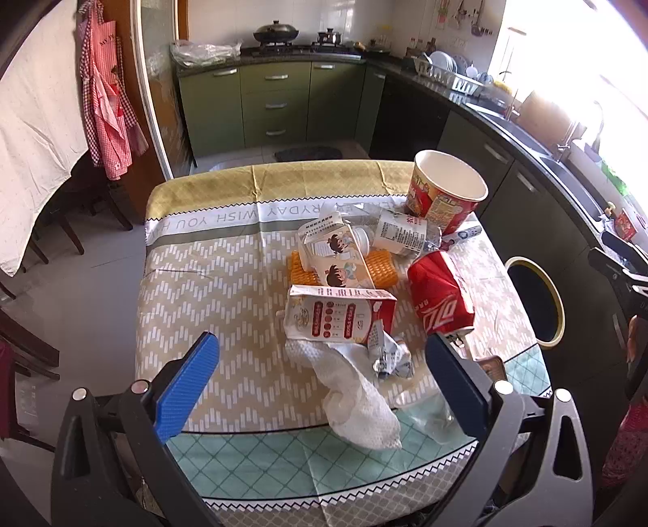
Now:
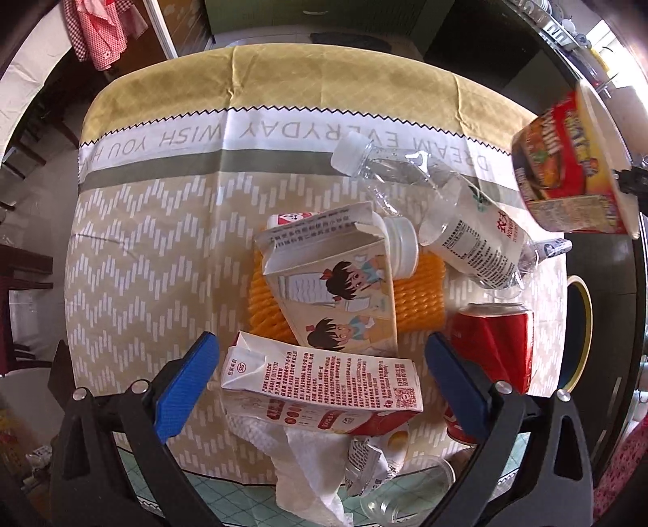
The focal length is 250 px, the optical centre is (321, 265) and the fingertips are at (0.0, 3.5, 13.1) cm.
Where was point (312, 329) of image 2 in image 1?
[328, 272]
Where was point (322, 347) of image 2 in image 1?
[335, 285]
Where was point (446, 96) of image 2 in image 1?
[374, 175]
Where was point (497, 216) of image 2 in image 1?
[406, 217]
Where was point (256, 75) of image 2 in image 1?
[267, 183]
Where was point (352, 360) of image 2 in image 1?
[351, 290]
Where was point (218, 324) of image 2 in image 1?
[273, 303]
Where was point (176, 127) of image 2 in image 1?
[226, 212]
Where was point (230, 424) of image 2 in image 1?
[289, 348]
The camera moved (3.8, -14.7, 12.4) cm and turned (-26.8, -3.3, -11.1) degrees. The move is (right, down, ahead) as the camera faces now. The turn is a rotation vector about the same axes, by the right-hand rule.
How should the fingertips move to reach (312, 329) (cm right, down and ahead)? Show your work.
In image 1: (328, 272)
Lens distortion: small
Corrected for the turn = (328, 272) rotated by (26.8, 3.3, 11.1) degrees = (355, 151)
Disparity in y = 151 − 329 = -178 px
Pixels from centre = 151 − 265 = -114 px
Depth = (focal length × move down − pixels from centre × move ahead) ÷ disparity = (250 × (-14.7) − (-114) × 12.4) ÷ (-178) = (-3675 − (-1413.6)) ÷ (-178) = -2261.4 ÷ (-178) = 12.7 cm
Right of the camera = (x − centre x) × depth ÷ focal length = (312 − 321) × 12.7 ÷ 250 = -0.5 cm
Down from the camera = (y − centre y) × depth ÷ focal length = (329 − 265) × 12.7 ÷ 250 = 3.3 cm
Offset = (right, down, depth) − fingertips = (-0.5, 3.3, 12.7) − (0.0, 3.5, 13.1) = (-0.5, -0.2, -0.4) cm
Between the fingers? yes
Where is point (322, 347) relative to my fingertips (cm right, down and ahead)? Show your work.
In image 1: (335, 285)
Lens distortion: small
Corrected for the turn = (335, 285) rotated by (26.8, 3.3, 11.1) degrees = (359, 168)
Disparity in y = 168 − 347 = -179 px
Pixels from centre = 168 − 265 = -97 px
Depth = (focal length × move down − pixels from centre × move ahead) ÷ disparity = (250 × (-14.7) − (-97) × 12.4) ÷ (-179) = (-3675 − (-1202.8)) ÷ (-179) = -2472.2 ÷ (-179) = 13.8 cm
Right of the camera = (x − centre x) × depth ÷ focal length = (322 − 321) × 13.8 ÷ 250 = 0.1 cm
Down from the camera = (y − centre y) × depth ÷ focal length = (347 − 265) × 13.8 ÷ 250 = 4.5 cm
Offset = (right, down, depth) − fingertips = (0.1, 4.5, 13.8) − (0.0, 3.5, 13.1) = (0.1, 1.0, 0.7) cm
Between the fingers? maybe
